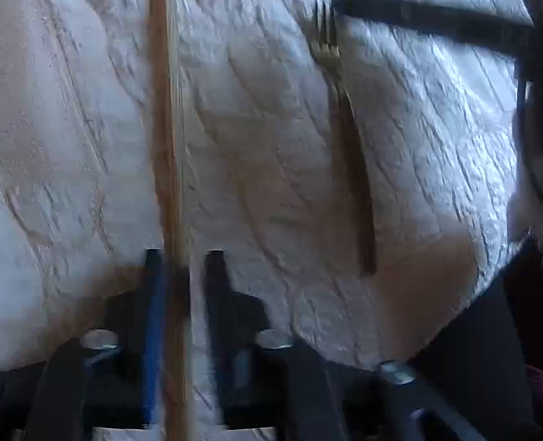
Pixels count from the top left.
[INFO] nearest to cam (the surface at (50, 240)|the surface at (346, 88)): The surface at (50, 240)
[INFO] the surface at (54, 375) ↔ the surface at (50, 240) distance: 6.5 centimetres
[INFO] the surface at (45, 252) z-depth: 11.4 centimetres
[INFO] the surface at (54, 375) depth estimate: 6.5 centimetres
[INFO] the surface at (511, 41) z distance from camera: 12.5 centimetres
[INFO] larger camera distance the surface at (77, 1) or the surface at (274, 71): The surface at (274, 71)
